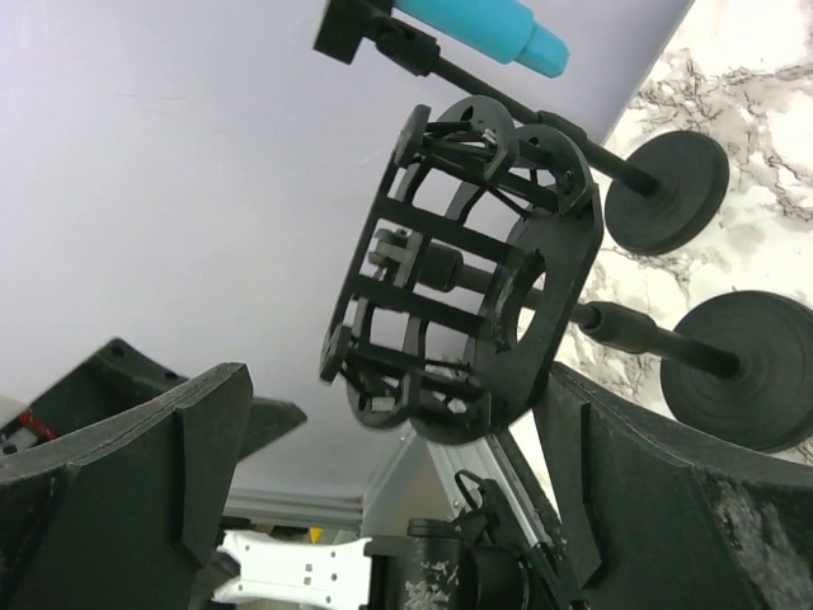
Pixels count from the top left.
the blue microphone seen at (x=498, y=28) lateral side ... Right
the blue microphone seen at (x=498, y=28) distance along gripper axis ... 0.215 metres
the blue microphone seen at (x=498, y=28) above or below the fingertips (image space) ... Above
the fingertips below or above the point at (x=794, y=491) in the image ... Above
